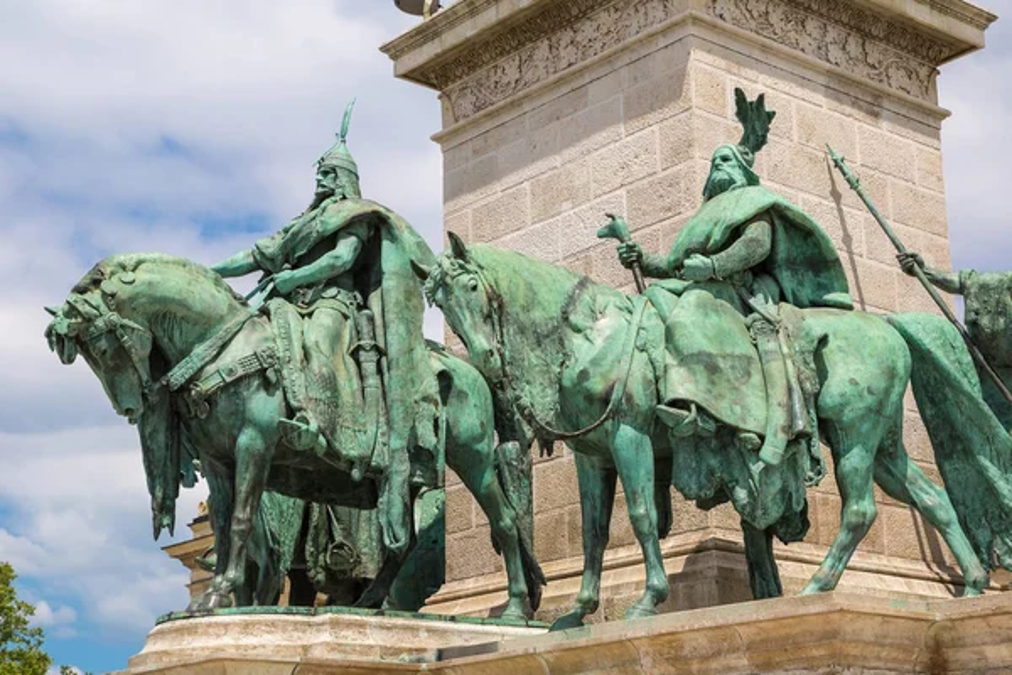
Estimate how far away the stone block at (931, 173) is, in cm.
1358.6
